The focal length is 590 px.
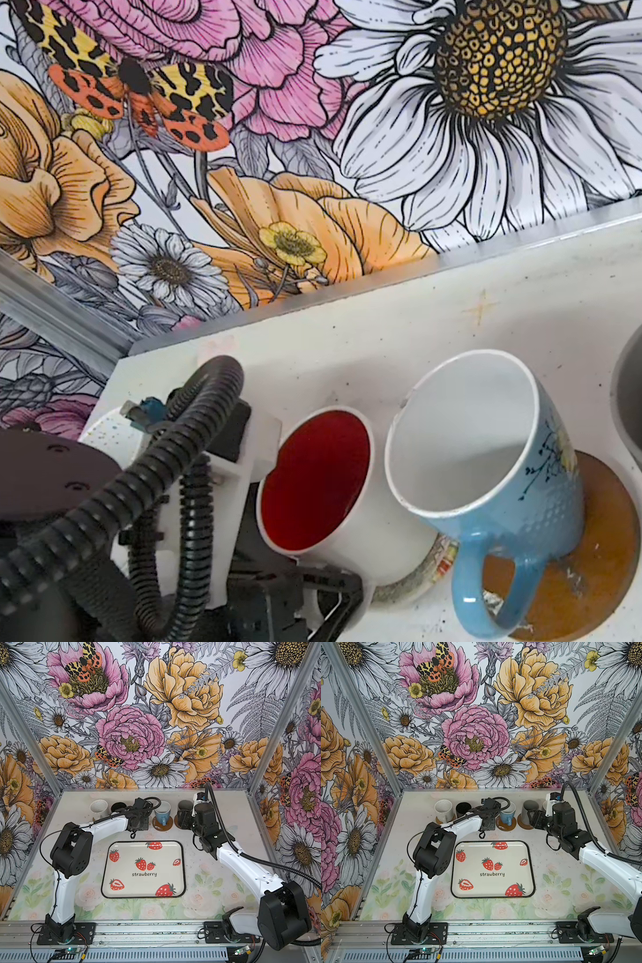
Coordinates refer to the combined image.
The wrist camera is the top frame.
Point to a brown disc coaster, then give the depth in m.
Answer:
(601, 565), 0.280 m

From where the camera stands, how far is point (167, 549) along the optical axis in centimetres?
26.0

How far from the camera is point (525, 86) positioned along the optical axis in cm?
42.5

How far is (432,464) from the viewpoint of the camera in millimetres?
299

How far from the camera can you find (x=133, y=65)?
1.802 feet

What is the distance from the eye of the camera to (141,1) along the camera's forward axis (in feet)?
1.648

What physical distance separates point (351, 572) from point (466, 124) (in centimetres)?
32.1

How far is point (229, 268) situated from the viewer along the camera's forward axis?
2.344 ft

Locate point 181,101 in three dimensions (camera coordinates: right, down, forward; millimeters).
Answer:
(-99, -161, 558)

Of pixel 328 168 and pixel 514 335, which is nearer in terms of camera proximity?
pixel 514 335

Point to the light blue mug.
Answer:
(491, 473)

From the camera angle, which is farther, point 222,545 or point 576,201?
point 576,201

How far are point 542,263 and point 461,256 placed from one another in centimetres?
9.9

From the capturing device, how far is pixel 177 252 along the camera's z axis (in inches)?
28.43

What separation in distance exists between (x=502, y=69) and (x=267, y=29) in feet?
0.552

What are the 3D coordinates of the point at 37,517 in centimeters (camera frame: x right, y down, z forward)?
(-7.2, 5.1, 18.6)

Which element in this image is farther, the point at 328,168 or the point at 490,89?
the point at 328,168

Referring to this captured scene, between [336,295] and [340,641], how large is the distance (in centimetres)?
32.7

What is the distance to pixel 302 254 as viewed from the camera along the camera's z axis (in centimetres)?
65.6
